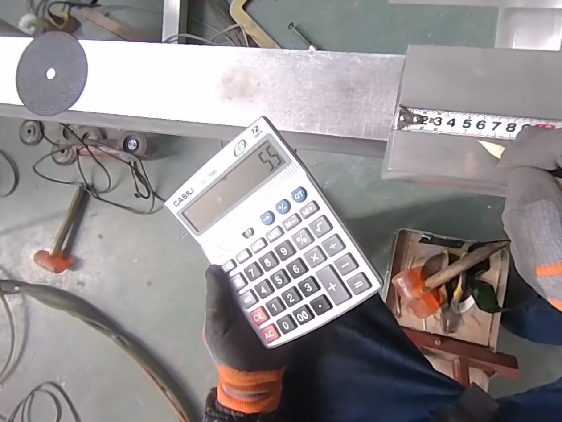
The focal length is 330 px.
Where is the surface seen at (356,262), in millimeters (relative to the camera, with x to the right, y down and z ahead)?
(68, 46, 300)

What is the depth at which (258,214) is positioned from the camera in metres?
0.332

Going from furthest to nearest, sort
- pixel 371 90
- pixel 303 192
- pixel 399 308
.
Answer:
pixel 399 308, pixel 371 90, pixel 303 192

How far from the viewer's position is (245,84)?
1.364 feet

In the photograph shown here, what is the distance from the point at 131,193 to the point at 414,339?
0.879 m

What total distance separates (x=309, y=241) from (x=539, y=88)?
0.211 m

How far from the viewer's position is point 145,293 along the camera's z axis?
102.0 centimetres

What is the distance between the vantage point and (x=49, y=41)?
0.474 m

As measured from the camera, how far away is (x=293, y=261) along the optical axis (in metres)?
0.323

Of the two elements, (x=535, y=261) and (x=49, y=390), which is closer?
(x=535, y=261)

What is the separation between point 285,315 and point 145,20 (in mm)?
1163

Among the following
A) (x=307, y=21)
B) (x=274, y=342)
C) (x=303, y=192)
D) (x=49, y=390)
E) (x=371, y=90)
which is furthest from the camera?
(x=49, y=390)

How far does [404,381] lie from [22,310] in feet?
3.984

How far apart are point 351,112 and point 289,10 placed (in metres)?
0.740

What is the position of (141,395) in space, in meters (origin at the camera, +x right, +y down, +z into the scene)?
(-0.418, 0.556, 0.998)

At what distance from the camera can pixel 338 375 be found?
0.388 metres

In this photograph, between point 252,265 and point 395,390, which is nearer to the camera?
point 252,265

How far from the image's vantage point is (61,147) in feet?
3.584

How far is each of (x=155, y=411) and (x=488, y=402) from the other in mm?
930

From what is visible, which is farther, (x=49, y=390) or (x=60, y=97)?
(x=49, y=390)

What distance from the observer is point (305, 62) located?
40.2 centimetres

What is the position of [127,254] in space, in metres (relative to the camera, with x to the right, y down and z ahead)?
(-0.483, 0.135, 1.042)

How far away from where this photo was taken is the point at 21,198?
1.111 metres
